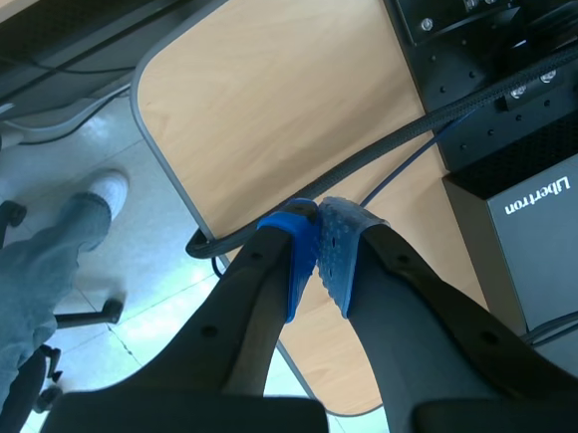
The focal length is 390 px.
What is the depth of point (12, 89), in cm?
53.5
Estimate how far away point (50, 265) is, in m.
0.786
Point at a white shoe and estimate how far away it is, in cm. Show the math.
Location: (110, 184)
Edge pixels: (99, 174), (123, 203)
Apparent size = √((123 - 99)² + (203 - 174)²) = 38 px
Physical size ≈ 10.1 cm
Depth = focal length · physical size / apparent size = 390 · 10.1 / 38 = 103.7 cm
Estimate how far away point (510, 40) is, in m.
0.337
